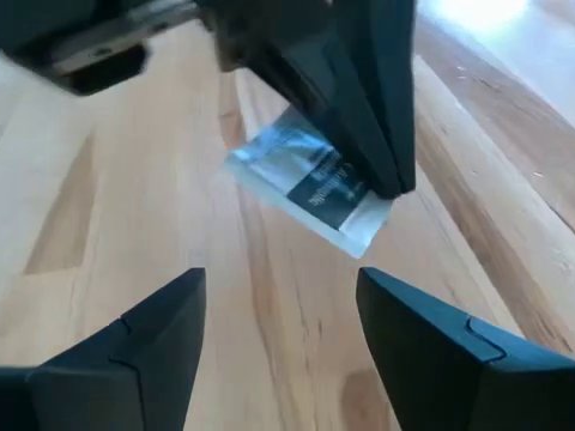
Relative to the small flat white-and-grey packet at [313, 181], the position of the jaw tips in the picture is lower.
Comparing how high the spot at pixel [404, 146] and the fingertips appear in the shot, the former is higher.
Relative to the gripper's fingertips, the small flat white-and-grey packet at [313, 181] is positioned 0.010 meters right, 0.021 meters up and 0.029 meters forward.
